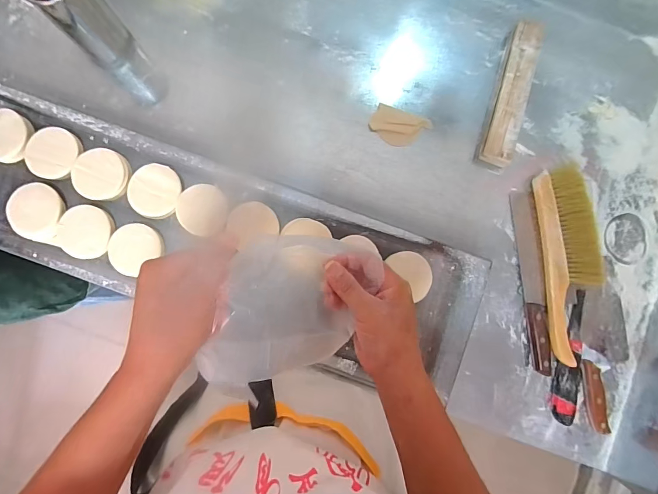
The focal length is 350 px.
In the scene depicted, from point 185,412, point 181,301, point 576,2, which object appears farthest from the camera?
point 576,2

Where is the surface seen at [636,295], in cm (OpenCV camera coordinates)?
(57.8, 9.2, 66.1)

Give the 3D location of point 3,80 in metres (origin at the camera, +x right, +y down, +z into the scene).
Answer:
(-0.600, -0.306, 0.648)

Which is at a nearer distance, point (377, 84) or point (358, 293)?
point (358, 293)

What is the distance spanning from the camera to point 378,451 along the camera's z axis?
18.08 inches

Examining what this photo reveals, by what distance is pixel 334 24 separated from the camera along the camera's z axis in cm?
67.1

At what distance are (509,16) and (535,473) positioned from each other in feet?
5.93

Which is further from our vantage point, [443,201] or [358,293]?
[443,201]

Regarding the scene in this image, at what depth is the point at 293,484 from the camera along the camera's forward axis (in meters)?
0.29

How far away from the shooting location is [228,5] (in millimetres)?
678

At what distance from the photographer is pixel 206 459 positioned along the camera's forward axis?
28.8 cm

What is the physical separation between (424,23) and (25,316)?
113.5cm

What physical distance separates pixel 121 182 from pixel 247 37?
1.169 ft

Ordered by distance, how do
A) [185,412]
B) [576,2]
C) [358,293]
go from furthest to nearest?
[576,2]
[185,412]
[358,293]

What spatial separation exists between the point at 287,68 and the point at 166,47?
239mm

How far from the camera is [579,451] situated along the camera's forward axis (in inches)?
25.58

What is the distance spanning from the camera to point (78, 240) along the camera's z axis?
590 millimetres

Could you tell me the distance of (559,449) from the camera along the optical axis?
0.65 m

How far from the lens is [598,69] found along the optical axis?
67.0 cm

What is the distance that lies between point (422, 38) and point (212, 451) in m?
0.75

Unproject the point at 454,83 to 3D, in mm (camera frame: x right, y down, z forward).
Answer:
(240, -314, 673)

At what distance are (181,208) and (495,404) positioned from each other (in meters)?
0.66
